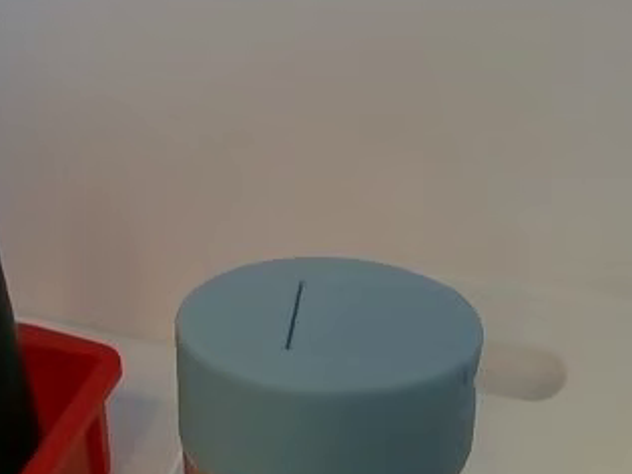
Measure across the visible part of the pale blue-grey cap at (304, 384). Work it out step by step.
True size ~ 4.2 cm
Opposite edges: (180, 377), (474, 394)
Size in pixels = sqrt((474 - 180)**2 + (394 - 377)**2) = 294 px
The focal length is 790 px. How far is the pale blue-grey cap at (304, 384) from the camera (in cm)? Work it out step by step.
Distance from the camera = focal length * true size / size in pixels = 790 * 4.2 / 294 = 11.3 cm
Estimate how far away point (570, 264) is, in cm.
39.2
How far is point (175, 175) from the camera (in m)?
0.423
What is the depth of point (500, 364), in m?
0.360
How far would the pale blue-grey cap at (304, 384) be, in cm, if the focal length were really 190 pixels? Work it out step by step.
Distance from the camera = focal length * true size / size in pixels = 190 * 4.2 / 294 = 2.7 cm
